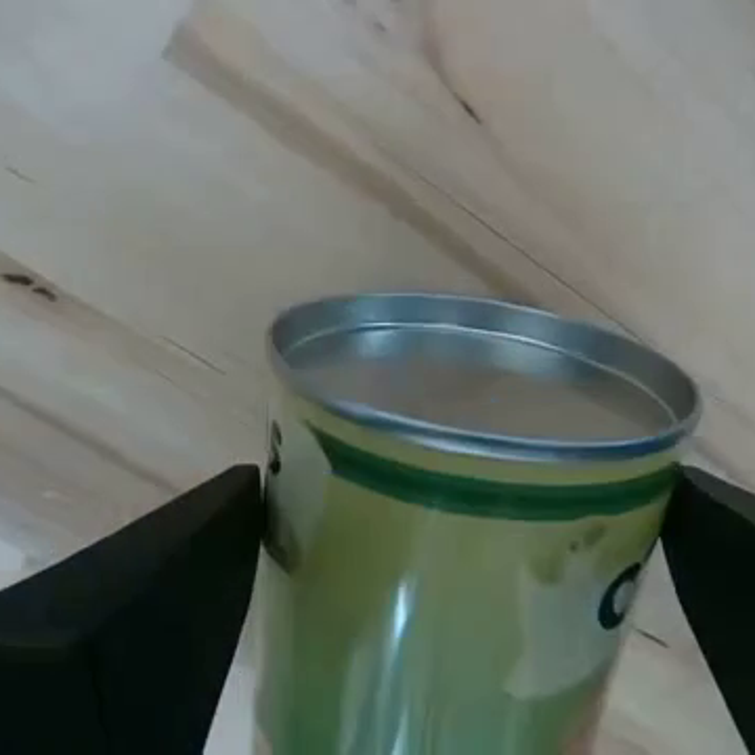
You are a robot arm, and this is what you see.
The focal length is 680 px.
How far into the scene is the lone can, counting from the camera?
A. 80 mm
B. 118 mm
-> A
